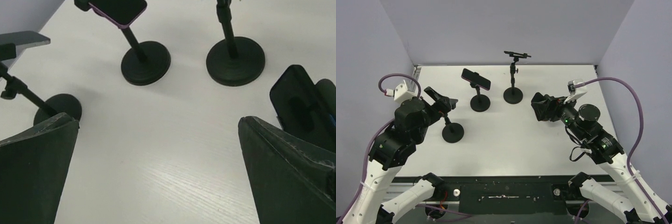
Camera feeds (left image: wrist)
Robot, how far are your fingertips from the black phone at (312, 111)?
(1) 59.1 centimetres (2) 27.8 centimetres (3) 125.6 centimetres
(2)
